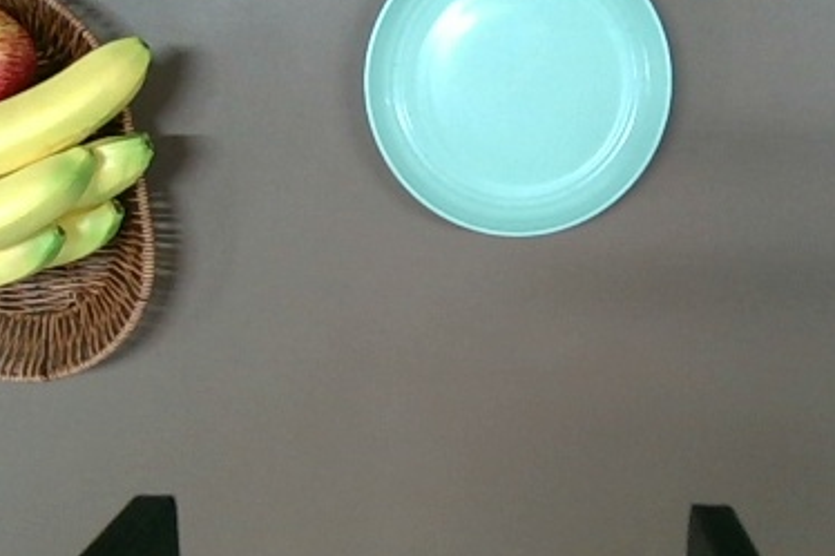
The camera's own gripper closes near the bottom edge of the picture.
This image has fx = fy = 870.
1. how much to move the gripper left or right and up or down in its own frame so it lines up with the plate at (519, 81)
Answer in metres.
0.029 m to the right and 0.122 m up
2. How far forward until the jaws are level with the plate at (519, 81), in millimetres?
424 mm
